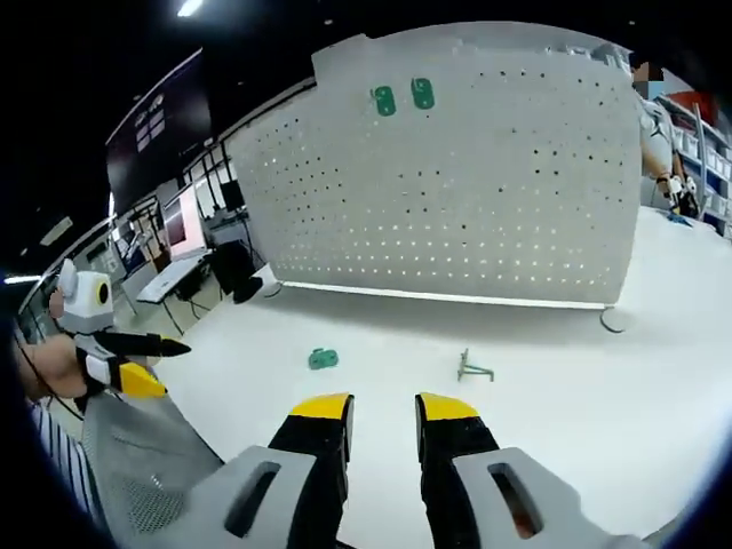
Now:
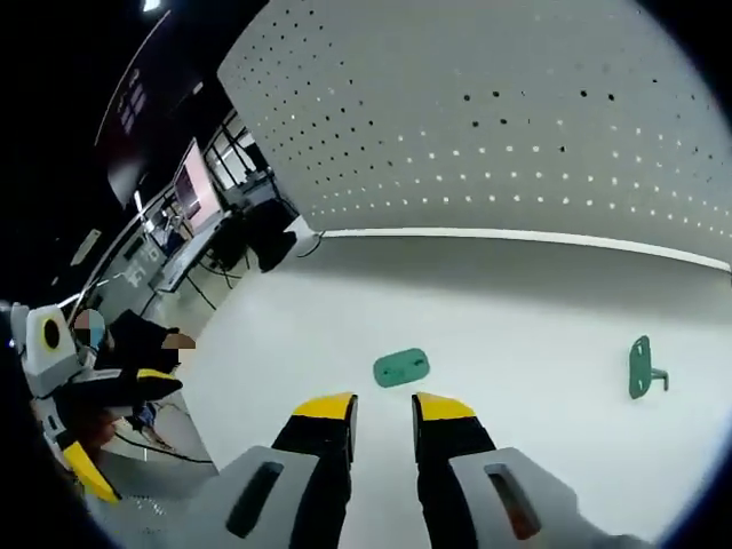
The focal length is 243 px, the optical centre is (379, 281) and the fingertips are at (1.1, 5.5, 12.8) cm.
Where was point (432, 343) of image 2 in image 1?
[343, 349]
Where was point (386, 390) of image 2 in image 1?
[314, 371]
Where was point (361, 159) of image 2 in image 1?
[323, 225]
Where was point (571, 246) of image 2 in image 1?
[466, 303]
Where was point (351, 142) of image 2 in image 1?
[318, 212]
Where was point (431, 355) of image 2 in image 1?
[341, 354]
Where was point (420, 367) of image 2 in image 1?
[333, 360]
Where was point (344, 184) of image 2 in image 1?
[306, 246]
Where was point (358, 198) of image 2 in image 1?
[314, 257]
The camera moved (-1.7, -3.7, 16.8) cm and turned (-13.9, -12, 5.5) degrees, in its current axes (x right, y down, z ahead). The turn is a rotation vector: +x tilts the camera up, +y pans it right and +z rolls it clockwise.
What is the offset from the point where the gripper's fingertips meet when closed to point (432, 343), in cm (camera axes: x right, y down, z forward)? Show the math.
Same point in image 1: (343, 349)
Lens distortion: small
With the camera's turn undone = (343, 349) rotated by (13.9, 12, -5.5) degrees = (398, 289)
Shift in y = 289 - 343 = -54 px
Pixels from centre = 289 - 281 = 8 px
Depth = (focal length * move down - pixels from centre * move ahead) / shift = (243 * (-3.7) - 8 * 16.8) / (-54) = (-899.1 - 134.4) / (-54) = -1033.5 / (-54) = 19.1 cm
Right of the camera: about 4.3 cm
Down from the camera: about 5.1 cm
From the fingertips = (right, down, depth) - fingertips = (4.3, 5.1, 19.1) - (1.1, 5.5, 12.8) = (3.2, -0.4, 6.3) cm
Between the fingers? no
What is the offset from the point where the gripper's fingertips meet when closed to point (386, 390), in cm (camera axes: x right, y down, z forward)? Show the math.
Same point in image 1: (314, 371)
Lens distortion: small
With the camera's turn undone = (314, 371) rotated by (13.9, 12, -5.5) degrees = (374, 310)
Shift in y = 310 - 390 = -80 px
Pixels from centre = 310 - 281 = 29 px
Depth = (focal length * move down - pixels from centre * move ahead) / shift = (243 * (-3.7) - 29 * 16.8) / (-80) = (-899.1 - 487.2) / (-80) = -1386.3 / (-80) = 17.3 cm
Right of the camera: about 0.5 cm
Down from the camera: about 8.5 cm
From the fingertips = (right, down, depth) - fingertips = (0.5, 8.5, 17.3) - (1.1, 5.5, 12.8) = (-0.6, 3.0, 4.5) cm
Between the fingers? no
